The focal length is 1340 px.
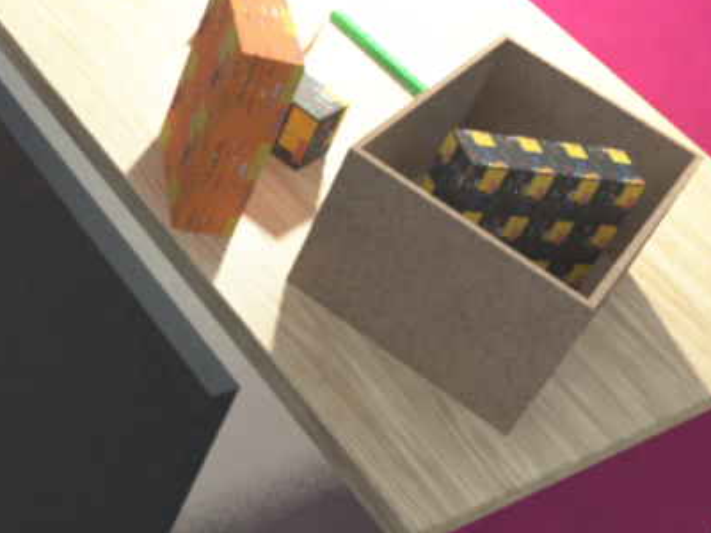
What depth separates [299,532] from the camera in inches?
92.65

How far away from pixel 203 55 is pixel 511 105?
40.7 centimetres

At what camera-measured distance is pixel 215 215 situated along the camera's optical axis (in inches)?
51.31

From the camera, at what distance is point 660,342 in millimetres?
1483

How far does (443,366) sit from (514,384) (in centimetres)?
7.0

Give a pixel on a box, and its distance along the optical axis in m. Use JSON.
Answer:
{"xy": [537, 196], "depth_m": 1.339}

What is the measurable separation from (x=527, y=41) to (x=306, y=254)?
0.76 metres

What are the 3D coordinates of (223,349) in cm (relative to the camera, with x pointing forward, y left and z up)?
(262.0, 25.9, -16.2)

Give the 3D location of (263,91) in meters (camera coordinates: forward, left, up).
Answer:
(1.212, 0.083, 0.159)

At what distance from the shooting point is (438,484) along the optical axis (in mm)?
1187

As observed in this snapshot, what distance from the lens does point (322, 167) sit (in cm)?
148.5

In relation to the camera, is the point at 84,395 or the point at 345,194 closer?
the point at 84,395

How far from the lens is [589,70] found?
1.93m

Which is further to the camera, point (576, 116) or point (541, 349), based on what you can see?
point (576, 116)

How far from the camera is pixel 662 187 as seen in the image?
58.96 inches

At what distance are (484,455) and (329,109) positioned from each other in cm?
42.3

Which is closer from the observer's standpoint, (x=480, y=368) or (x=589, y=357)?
(x=480, y=368)

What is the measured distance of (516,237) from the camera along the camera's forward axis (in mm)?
1374
